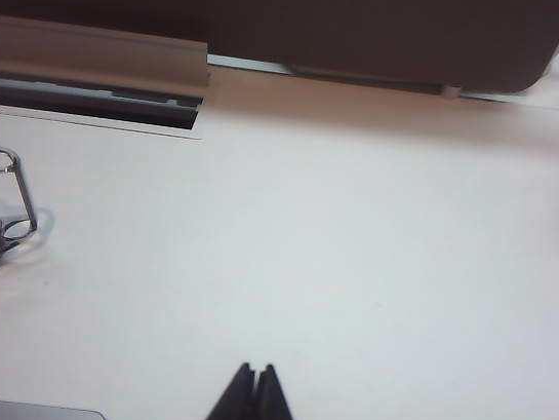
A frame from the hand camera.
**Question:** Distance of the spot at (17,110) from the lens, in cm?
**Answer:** around 53.2cm

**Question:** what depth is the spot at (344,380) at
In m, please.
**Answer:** around 0.345m

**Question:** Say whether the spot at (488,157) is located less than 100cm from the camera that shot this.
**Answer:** yes

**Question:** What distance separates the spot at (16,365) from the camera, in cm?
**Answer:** around 34.0cm

